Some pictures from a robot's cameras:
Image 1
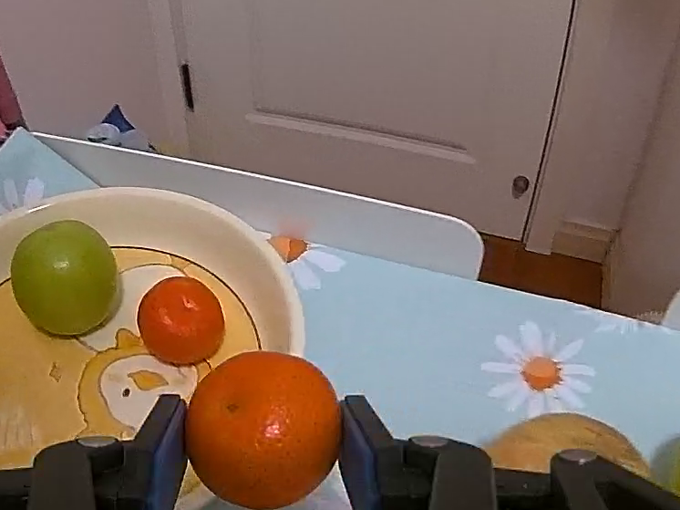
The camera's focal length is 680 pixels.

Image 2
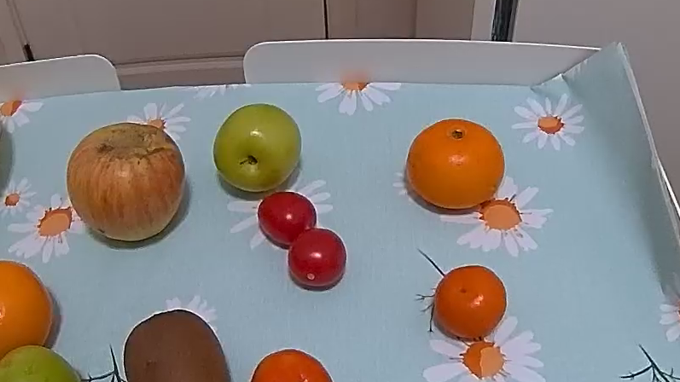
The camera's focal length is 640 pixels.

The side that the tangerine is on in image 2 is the right.
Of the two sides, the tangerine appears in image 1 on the left.
